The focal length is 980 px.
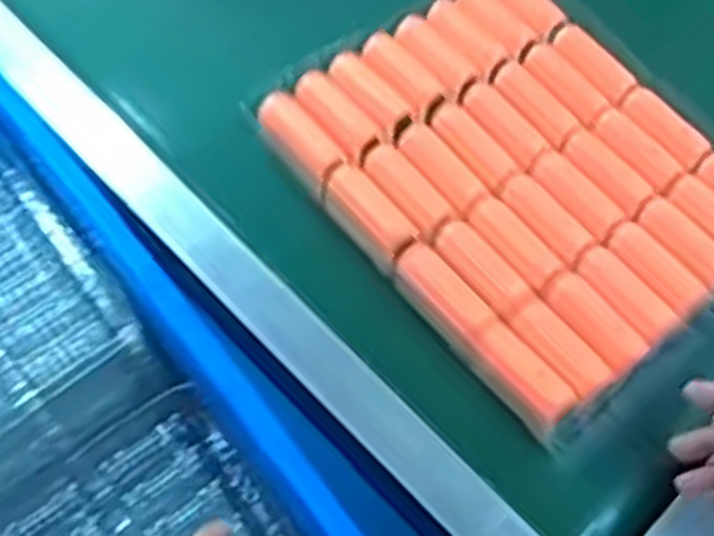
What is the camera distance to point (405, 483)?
0.648 m

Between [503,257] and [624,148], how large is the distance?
0.445 ft

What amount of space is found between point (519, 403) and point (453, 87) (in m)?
0.254

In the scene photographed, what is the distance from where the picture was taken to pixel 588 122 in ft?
2.423

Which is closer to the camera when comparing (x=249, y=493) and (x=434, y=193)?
(x=434, y=193)

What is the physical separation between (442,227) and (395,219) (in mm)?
33

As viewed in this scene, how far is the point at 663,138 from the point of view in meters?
0.726

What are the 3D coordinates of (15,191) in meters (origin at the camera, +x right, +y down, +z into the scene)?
(-0.273, -0.065, 0.867)

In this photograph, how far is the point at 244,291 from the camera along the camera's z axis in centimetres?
71.6

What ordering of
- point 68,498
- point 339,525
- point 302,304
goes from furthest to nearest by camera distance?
point 68,498, point 302,304, point 339,525

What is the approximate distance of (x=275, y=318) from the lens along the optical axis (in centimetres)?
70.5

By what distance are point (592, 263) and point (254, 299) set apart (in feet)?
0.780

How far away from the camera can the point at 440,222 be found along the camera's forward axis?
704 mm

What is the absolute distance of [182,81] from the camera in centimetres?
81.1

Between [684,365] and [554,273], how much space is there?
0.369 feet

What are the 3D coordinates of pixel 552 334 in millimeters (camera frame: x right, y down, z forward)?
(133, 45, 658)

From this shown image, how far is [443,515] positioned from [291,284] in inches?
7.85

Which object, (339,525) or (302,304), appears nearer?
(339,525)

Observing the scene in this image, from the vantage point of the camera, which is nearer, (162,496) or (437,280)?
(437,280)

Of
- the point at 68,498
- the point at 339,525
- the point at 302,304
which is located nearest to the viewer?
the point at 339,525

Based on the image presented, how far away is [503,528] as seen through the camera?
62.5 cm

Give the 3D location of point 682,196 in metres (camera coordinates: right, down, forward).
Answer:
(0.242, -0.052, 0.704)

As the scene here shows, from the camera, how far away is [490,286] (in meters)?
0.675
